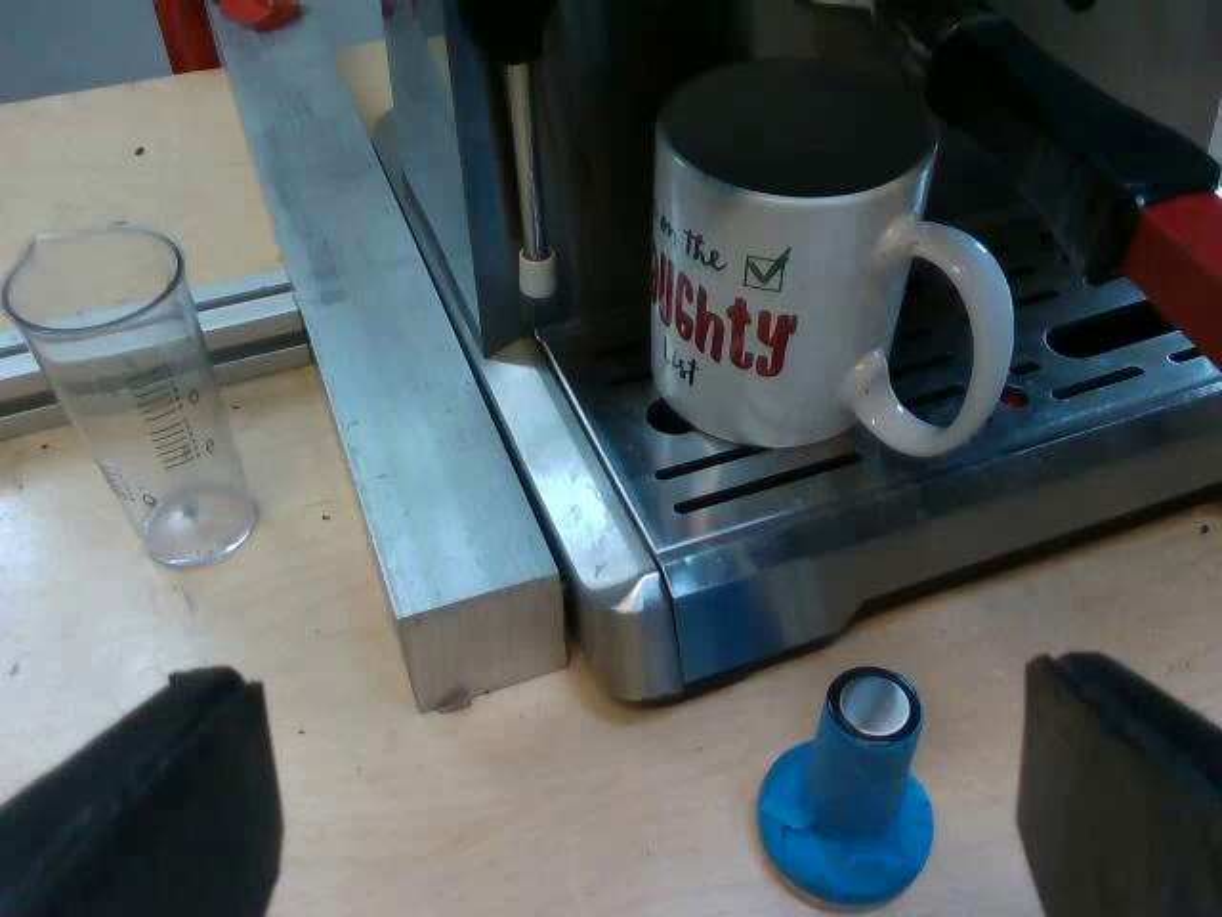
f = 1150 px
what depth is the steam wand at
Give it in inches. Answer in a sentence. The depth is 14.4 inches.
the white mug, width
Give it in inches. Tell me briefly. 3.9 inches
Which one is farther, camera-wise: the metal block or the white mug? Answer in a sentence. The metal block is deeper.
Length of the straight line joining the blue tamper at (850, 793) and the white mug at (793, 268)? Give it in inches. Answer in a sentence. I get 5.7 inches.
